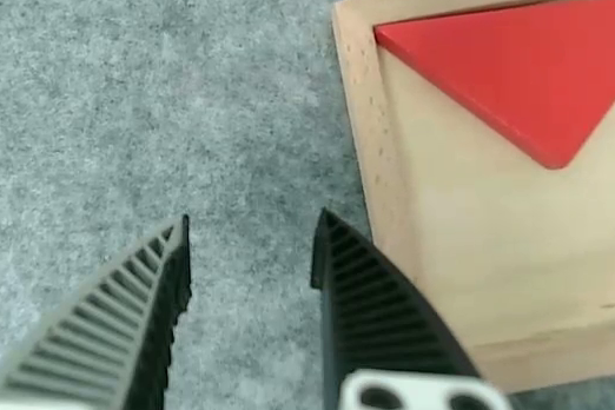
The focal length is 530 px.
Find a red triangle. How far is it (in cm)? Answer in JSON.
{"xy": [520, 68], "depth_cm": 16.0}
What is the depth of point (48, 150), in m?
0.18
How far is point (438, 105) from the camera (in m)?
0.17
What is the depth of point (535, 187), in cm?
16.4
